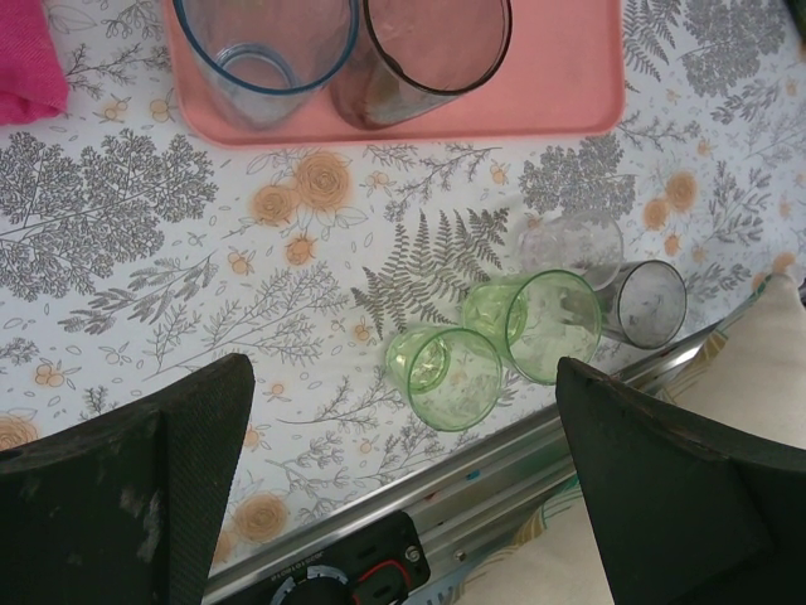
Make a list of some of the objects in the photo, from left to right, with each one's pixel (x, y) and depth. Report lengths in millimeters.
1. clear drinking glass: [260, 61], 348 mm
2. clear drinking glass: [411, 58], 345 mm
3. clear drinking glass: [450, 377], 404 mm
4. clear drinking glass: [533, 322], 383 mm
5. pink plastic tray: [562, 71], 436 mm
6. clear drinking glass: [586, 243], 430 mm
7. clear drinking glass: [645, 305], 398 mm

